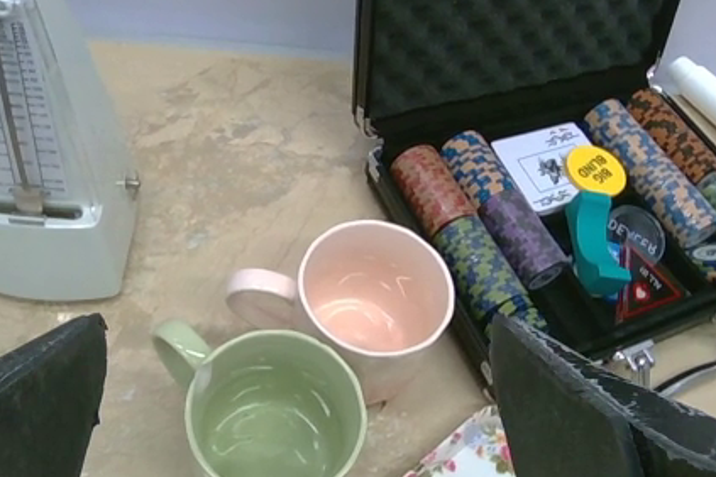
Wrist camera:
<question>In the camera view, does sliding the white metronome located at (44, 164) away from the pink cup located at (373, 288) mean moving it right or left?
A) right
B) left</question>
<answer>B)</answer>
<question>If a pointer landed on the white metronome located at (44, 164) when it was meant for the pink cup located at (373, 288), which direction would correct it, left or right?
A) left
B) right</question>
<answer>B)</answer>
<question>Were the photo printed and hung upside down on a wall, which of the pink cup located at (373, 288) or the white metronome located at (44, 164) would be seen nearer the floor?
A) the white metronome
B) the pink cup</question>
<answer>A)</answer>
